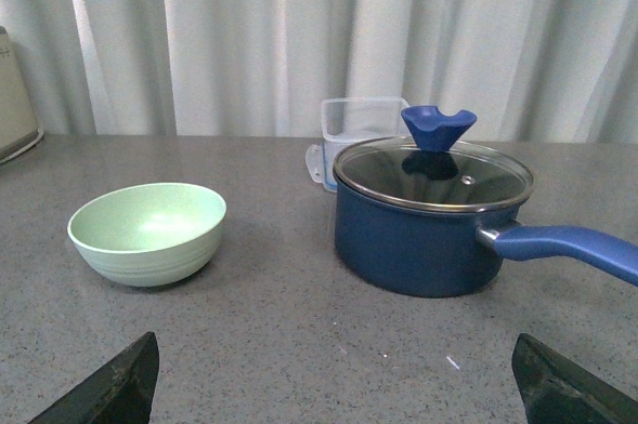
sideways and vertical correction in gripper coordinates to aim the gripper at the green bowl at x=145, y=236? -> left: 15.2 centimetres; down: 13.2 centimetres
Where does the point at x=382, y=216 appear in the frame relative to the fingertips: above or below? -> above
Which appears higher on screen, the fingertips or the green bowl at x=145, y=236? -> the green bowl at x=145, y=236
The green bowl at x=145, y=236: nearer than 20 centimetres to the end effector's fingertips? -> nope
